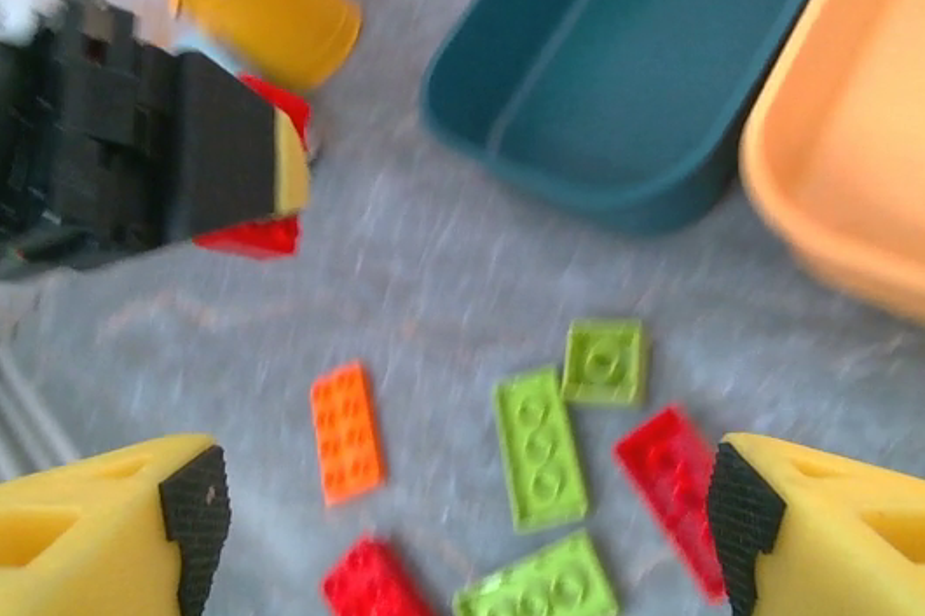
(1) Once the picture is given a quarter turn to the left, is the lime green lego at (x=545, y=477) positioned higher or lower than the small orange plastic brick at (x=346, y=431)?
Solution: higher
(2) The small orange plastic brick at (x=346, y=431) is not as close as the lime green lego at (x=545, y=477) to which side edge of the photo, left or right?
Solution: right
